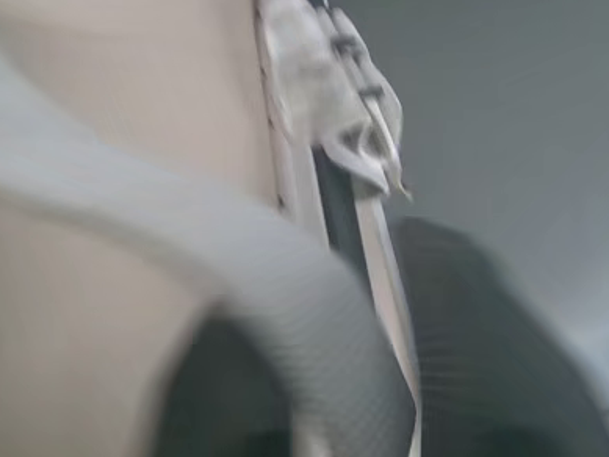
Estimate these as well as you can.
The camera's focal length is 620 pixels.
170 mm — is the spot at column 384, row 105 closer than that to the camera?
no

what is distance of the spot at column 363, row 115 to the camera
approx. 367 mm

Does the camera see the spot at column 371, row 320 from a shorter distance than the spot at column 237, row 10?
yes

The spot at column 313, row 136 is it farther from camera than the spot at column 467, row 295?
yes

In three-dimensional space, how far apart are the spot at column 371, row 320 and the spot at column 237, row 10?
approx. 365 mm

